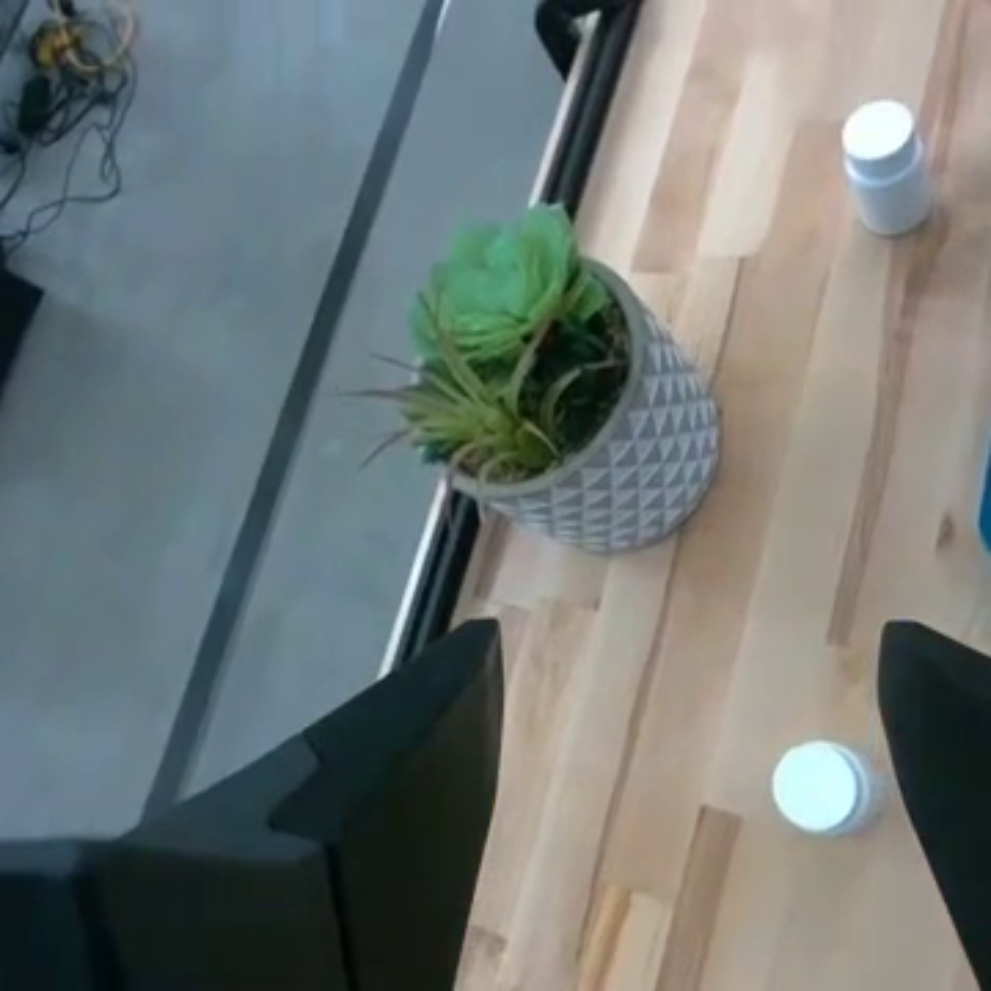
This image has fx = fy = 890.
How far apart are the fingertips and the bottle in centimetres? Roughly is fine. Answer in a sentence.
The distance from the fingertips to the bottle is 30 cm.

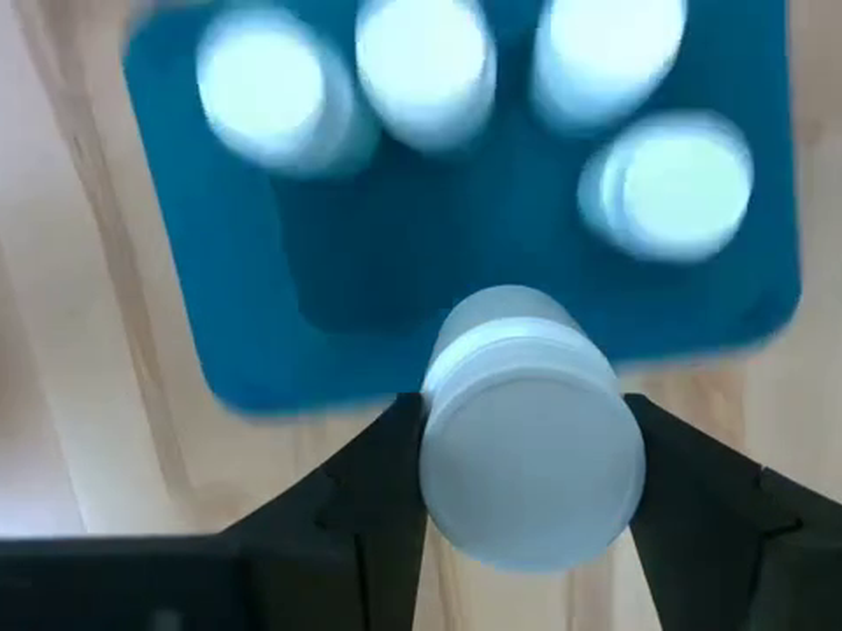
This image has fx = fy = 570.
How far apart are the fingertips and the basket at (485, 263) in centimetres? Roughly is fine. Answer in a sentence.
The distance from the fingertips to the basket is 13 cm.

